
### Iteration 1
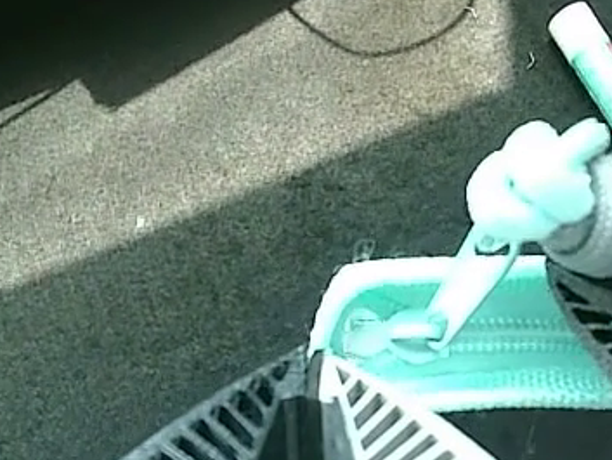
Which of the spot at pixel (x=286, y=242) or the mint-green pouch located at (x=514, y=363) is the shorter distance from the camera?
mint-green pouch located at (x=514, y=363)
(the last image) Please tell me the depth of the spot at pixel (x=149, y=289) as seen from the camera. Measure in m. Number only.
0.336
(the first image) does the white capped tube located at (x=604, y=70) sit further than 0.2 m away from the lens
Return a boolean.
True

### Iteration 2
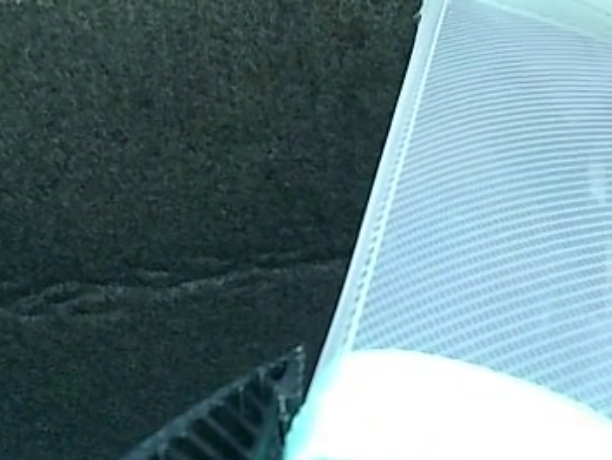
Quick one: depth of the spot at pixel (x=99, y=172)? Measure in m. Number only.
0.258

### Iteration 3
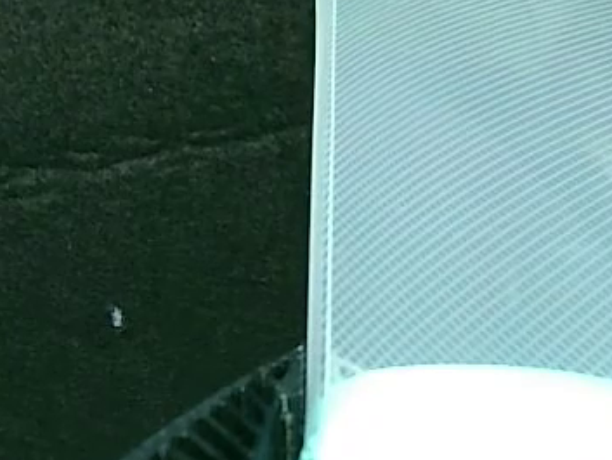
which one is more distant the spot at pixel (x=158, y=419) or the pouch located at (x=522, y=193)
spot at pixel (x=158, y=419)
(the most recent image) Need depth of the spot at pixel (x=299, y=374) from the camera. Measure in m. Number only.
0.133
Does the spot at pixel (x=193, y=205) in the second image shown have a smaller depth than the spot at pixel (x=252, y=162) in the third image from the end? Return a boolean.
True

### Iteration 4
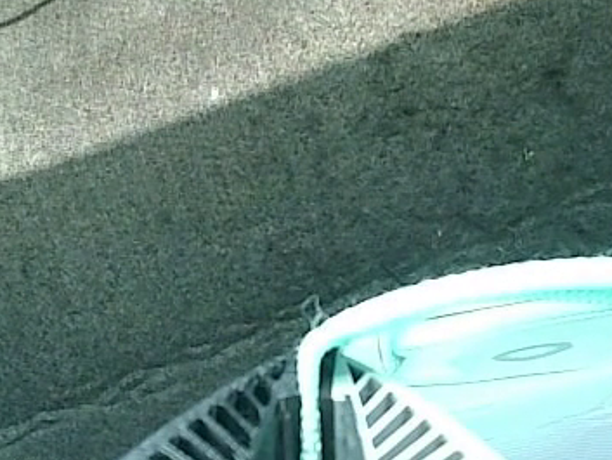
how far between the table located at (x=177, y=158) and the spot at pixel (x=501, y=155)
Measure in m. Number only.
0.113
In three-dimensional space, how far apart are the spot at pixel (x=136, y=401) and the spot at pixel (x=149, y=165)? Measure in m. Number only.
0.085
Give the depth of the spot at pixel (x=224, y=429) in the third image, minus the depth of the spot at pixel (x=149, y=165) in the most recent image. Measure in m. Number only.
-0.169
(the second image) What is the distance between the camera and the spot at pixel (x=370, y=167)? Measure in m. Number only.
0.257
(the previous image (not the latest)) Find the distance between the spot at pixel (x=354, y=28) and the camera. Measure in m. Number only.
0.223
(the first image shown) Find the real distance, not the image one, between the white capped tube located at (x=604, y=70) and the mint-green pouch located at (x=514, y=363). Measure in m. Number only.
0.162
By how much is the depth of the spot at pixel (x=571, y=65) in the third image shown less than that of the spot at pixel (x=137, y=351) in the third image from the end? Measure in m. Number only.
0.038
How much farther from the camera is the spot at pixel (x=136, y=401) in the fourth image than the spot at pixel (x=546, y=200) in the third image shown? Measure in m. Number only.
0.089
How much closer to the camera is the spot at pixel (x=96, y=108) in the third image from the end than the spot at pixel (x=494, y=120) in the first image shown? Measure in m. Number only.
0.075
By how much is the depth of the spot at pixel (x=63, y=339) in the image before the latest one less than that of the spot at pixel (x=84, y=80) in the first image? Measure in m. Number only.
0.084
